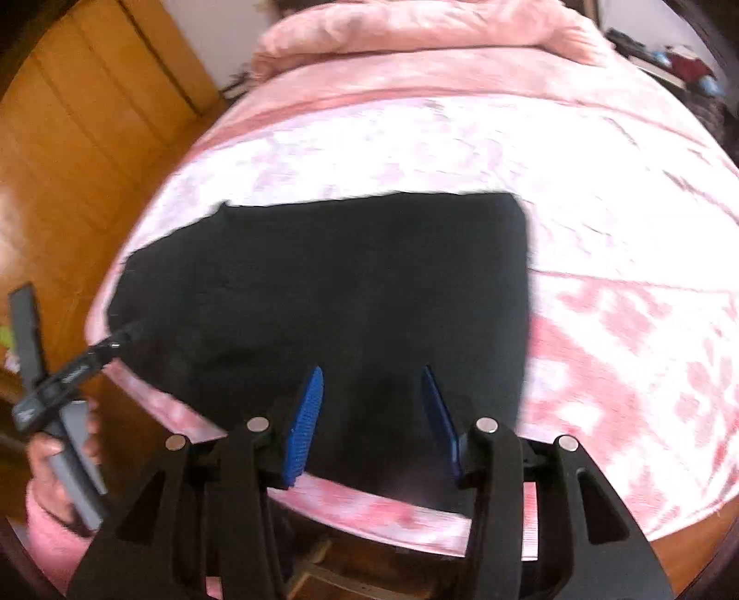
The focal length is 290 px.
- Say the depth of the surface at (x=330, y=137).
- 45.1 cm
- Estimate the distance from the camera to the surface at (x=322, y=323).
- 23.9 cm
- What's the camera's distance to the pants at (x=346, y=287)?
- 24.8 cm
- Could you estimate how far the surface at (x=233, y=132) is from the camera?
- 64.5 cm
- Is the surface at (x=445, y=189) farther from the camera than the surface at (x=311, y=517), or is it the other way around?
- the surface at (x=445, y=189)
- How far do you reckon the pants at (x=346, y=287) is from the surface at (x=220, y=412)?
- 17.3 cm
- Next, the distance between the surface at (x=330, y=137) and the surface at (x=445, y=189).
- 26.8 cm
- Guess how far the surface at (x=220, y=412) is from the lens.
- 23.8 cm
